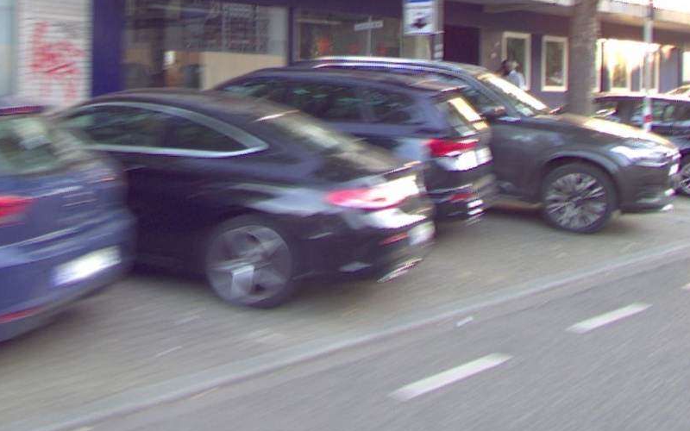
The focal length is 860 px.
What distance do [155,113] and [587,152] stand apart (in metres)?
5.24

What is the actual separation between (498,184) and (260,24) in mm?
11130

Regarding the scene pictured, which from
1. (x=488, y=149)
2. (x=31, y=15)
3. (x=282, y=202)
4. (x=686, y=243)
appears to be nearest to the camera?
(x=282, y=202)

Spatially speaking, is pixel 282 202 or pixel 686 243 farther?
pixel 686 243

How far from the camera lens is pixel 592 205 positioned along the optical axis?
9.91 metres

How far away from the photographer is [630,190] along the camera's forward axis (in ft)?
31.8

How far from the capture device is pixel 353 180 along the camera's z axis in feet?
19.4

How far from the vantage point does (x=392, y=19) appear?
18.4m

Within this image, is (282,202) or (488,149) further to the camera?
(488,149)

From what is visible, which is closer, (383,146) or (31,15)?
(383,146)

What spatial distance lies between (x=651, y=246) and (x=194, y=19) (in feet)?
32.7

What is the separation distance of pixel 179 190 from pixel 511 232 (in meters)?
4.35

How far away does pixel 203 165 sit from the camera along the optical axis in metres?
6.03

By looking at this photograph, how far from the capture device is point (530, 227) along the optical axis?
383 inches

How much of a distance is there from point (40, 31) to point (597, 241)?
23.4 ft

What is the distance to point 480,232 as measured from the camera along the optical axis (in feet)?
30.1

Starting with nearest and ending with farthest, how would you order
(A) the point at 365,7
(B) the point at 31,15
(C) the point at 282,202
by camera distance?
(C) the point at 282,202
(B) the point at 31,15
(A) the point at 365,7

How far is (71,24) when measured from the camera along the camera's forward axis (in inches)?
438

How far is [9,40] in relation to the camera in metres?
10.6

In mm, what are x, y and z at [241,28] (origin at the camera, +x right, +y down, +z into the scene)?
(-2473, -4372, 20520)

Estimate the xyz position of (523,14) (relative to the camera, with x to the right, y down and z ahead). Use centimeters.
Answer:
(403, -447, 2033)

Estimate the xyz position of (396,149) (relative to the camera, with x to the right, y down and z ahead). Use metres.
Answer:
(0.38, -0.50, 6.84)

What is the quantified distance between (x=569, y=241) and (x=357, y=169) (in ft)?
12.8
